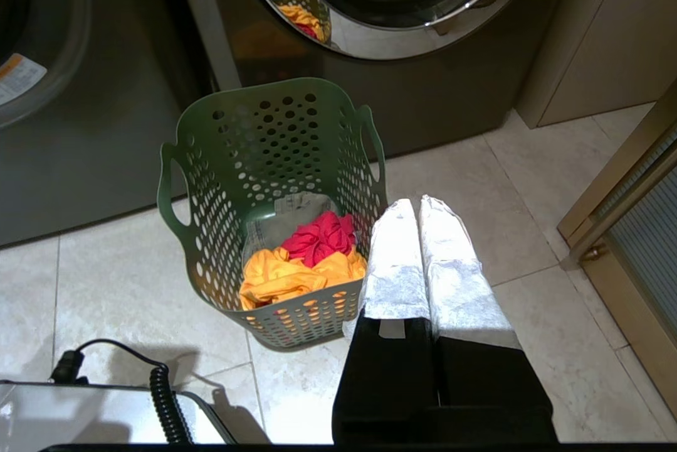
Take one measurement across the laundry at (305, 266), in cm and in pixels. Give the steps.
Actual size ≈ 20.6 cm
Endpoints: (242, 283), (357, 253)
Size in the image = √((357 - 242)² + (283 - 253)²) = 119 px
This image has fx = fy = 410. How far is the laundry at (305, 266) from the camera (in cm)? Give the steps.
Depth = focal length × actual size / size in the image = 410 × 20.6 / 119 = 71.0 cm
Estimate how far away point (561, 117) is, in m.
1.09
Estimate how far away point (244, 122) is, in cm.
73.8
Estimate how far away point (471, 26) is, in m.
0.75
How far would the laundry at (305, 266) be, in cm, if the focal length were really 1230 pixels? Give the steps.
Depth = focal length × actual size / size in the image = 1230 × 20.6 / 119 = 212.9 cm
